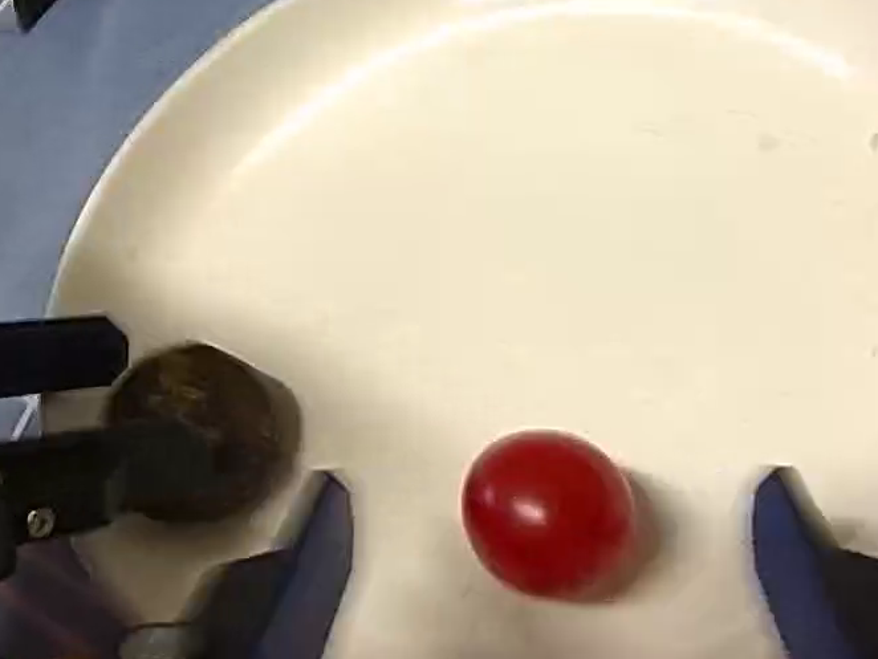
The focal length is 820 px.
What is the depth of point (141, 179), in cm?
22.7
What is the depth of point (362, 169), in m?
0.240
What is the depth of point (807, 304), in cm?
18.3
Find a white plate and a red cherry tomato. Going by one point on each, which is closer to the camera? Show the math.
White plate: pixel (682, 187), depth ≈ 21.1 cm
Red cherry tomato: pixel (549, 511), depth ≈ 13.5 cm
Depths: 13.5 < 21.1
Answer: red cherry tomato
